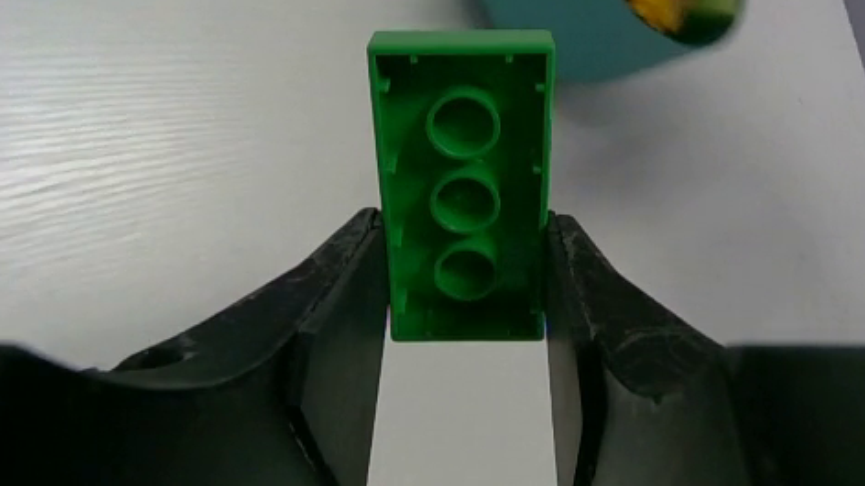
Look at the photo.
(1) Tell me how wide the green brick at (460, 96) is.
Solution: 0.031m
